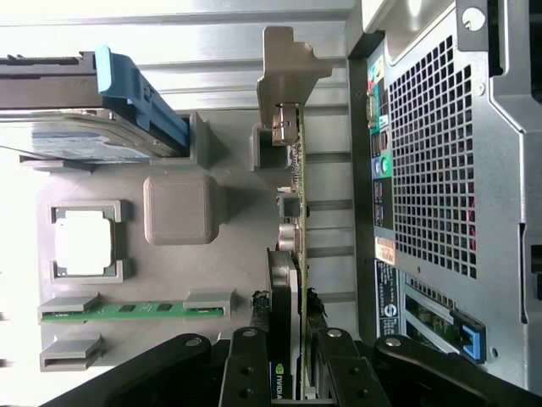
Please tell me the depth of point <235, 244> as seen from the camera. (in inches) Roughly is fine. 11 inches
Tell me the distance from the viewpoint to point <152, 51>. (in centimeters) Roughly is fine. 28 centimeters
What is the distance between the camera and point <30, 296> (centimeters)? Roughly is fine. 28 centimeters
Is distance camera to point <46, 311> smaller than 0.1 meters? no
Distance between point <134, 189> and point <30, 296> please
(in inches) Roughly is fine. 5 inches
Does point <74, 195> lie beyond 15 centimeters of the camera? yes
